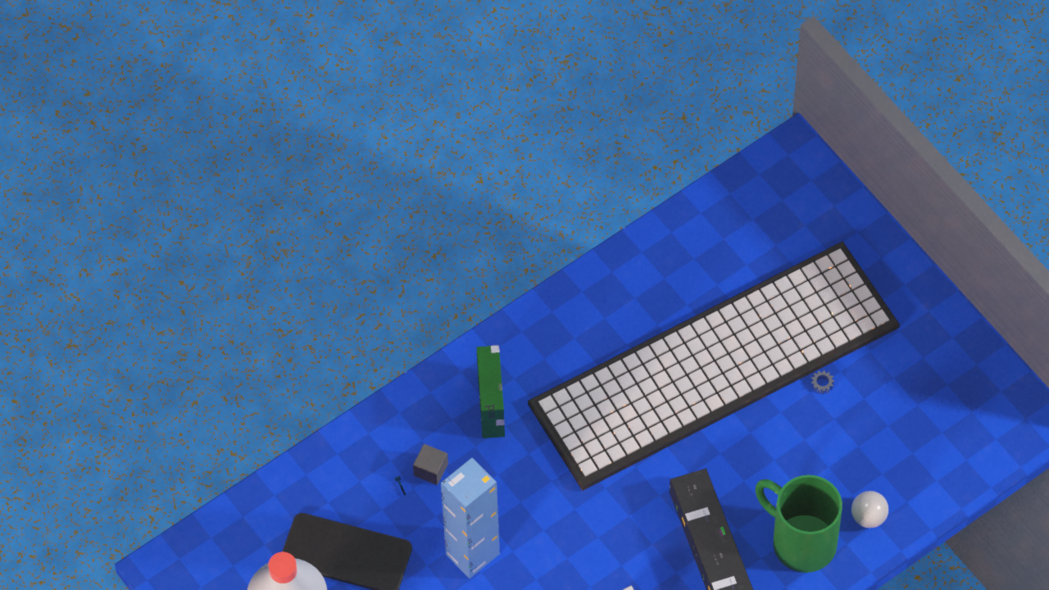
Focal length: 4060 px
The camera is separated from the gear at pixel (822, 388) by 479 cm.
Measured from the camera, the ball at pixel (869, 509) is 468 cm away.
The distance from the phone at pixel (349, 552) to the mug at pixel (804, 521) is 53 cm.
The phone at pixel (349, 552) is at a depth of 470 cm.
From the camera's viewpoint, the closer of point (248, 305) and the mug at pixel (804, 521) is the mug at pixel (804, 521).
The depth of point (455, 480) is 453 cm.
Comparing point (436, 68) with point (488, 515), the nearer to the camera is point (488, 515).
